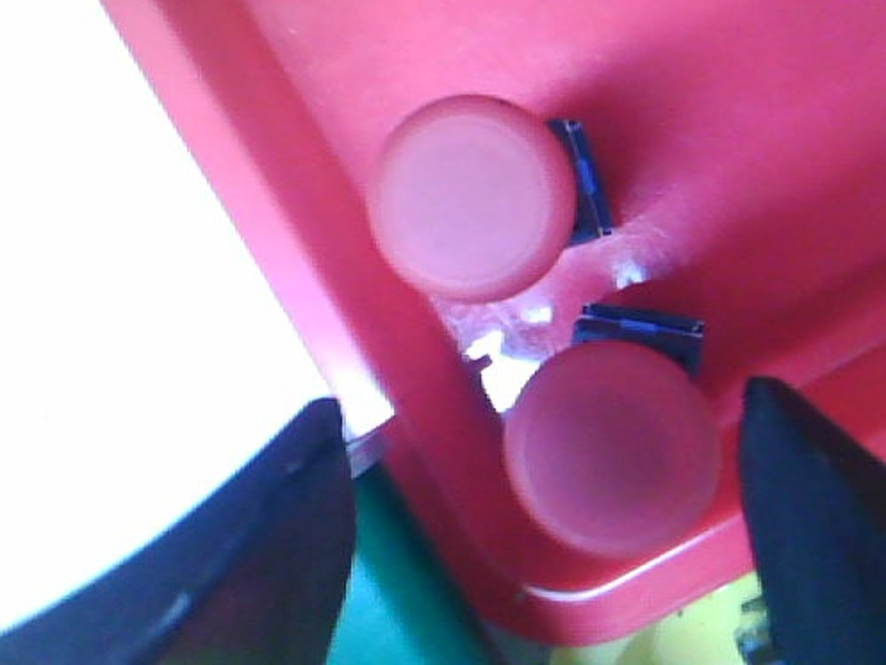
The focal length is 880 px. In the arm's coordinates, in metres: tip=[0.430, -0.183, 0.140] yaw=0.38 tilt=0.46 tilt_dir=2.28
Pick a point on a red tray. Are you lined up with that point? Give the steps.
Red tray: pixel (822, 31)
Going straight down, the gripper lands at: (590, 414)
Gap right in the picture ~ 0.053 m
Gap up in the picture ~ 0.084 m
Picture right, in the arm's axes = (cos(yaw), sin(yaw)) = (cos(0.38), sin(0.38)) = (0.929, 0.371)
Picture up, in the arm's axes = (-sin(yaw), cos(yaw)) = (-0.371, 0.929)
Move = gap right * picture right + gap up * picture up = 0.053 * (0.929, 0.371) + 0.084 * (-0.371, 0.929) = (0.018, 0.098) m
New position = tip + move = (0.430, -0.183) + (0.018, 0.098) = (0.448, -0.085) m
Length of the move = sqrt(0.018**2 + 0.098**2) = 0.100 m
Lined up (within 0.02 m)? 0.100 >= 0.02, so no
